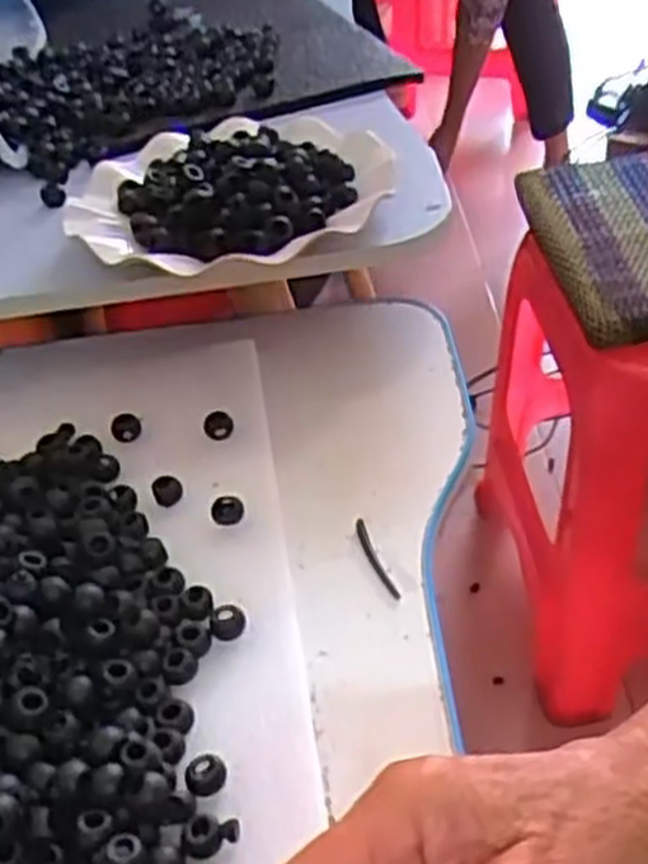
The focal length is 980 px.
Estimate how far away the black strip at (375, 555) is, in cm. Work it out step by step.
Endpoints: (356, 519), (397, 600)
True span ~ 4.5 cm
Span in the image = sqrt((397 - 356)**2 + (600 - 519)**2) = 91 px
Distance from the camera = focal length * true span / span in the image = 980 * 4.5 / 91 = 48.5 cm
